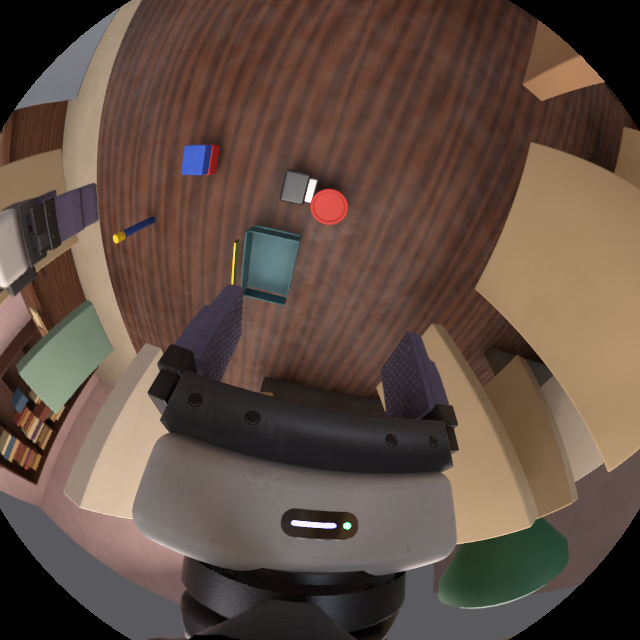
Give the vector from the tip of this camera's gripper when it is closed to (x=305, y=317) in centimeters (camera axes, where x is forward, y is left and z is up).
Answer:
(42.6, 3.6, 1.4)

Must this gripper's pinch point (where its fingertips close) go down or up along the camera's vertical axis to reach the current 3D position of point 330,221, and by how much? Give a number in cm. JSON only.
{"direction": "up", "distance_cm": 17.8}

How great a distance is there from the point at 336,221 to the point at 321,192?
0.057 metres

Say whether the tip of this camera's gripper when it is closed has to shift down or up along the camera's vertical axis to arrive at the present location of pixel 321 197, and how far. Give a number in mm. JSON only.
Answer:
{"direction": "up", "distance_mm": 213}

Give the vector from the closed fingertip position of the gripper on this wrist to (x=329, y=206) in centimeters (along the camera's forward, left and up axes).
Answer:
(21.4, -1.6, 20.0)

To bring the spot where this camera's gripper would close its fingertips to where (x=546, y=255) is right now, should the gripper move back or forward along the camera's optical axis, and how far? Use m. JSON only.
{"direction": "forward", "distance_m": 0.031}

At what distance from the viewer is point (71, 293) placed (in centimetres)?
132.4

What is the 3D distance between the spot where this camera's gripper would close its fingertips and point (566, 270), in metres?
0.288

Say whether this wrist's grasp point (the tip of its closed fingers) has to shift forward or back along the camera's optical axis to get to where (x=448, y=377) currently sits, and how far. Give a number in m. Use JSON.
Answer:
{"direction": "forward", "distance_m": 0.149}

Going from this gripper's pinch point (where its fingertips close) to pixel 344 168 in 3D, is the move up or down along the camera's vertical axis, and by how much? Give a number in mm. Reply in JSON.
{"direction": "up", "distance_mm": 282}

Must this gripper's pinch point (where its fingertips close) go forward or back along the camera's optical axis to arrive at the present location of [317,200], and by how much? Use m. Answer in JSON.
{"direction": "forward", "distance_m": 0.208}

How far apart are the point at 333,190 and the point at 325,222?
5.9 cm

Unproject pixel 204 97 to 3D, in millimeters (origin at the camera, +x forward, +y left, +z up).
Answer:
(238, 226, 435)

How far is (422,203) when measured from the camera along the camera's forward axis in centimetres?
36.3

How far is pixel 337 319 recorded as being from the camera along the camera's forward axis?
554 mm

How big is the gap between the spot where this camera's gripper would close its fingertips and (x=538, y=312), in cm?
27.3

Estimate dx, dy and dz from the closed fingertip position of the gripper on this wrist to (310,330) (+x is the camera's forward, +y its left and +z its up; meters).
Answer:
(0.451, 0.025, -0.019)

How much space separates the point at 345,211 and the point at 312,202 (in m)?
0.058

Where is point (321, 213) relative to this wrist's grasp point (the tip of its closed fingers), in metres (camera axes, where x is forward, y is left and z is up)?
(0.222, -0.002, 0.190)

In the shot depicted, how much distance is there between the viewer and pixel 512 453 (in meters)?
0.168
